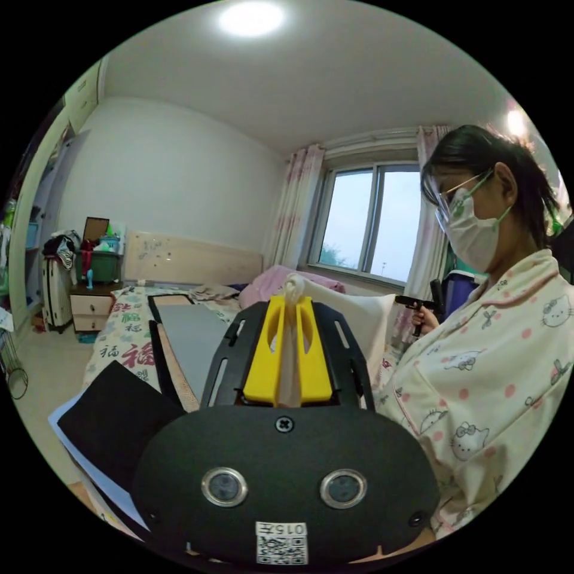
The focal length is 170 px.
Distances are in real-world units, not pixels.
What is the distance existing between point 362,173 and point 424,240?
1558 millimetres

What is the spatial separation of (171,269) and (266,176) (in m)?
2.30

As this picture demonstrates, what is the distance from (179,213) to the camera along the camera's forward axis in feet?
6.46

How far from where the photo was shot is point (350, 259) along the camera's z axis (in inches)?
89.91

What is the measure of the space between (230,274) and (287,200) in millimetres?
1611

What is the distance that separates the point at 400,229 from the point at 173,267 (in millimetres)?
3104

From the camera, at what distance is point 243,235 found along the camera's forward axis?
277.2 cm

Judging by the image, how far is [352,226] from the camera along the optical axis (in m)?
2.24

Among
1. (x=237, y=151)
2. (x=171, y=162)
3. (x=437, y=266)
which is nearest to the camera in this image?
(x=437, y=266)

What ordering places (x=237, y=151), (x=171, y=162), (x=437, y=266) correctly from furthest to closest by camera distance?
(x=237, y=151) → (x=171, y=162) → (x=437, y=266)

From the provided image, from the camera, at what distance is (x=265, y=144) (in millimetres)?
2411

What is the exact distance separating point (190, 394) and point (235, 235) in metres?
2.57

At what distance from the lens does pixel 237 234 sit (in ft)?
8.83

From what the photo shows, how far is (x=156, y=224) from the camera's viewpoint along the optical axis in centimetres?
179.9

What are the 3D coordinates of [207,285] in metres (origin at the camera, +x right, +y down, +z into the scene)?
(-1.078, -0.098, 2.100)

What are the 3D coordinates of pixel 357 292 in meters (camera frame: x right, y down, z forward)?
(0.860, -0.002, 1.984)

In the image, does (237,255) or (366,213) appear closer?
(366,213)

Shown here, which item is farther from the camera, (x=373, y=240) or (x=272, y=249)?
(x=272, y=249)

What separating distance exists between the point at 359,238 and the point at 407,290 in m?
1.06

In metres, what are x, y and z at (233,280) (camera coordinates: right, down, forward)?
(-0.947, -0.209, 2.809)

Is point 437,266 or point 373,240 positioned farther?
point 373,240

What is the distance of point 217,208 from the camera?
7.630 feet

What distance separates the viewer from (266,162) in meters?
2.57
